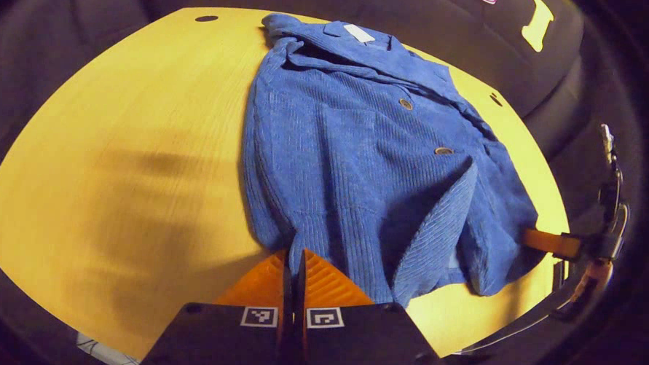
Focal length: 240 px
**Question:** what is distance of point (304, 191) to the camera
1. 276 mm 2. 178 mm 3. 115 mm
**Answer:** 2

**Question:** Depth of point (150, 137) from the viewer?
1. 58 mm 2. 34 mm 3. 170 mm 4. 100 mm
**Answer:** 3

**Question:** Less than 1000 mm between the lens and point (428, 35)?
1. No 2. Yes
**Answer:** 2

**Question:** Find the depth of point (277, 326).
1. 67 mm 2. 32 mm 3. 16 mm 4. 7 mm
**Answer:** 1

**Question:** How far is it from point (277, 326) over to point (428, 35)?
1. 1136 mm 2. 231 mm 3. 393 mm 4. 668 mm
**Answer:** 4

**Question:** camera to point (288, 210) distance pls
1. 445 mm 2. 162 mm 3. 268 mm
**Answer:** 2

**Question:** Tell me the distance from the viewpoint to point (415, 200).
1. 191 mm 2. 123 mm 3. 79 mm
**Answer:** 1

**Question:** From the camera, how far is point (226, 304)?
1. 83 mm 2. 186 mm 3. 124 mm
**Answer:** 1

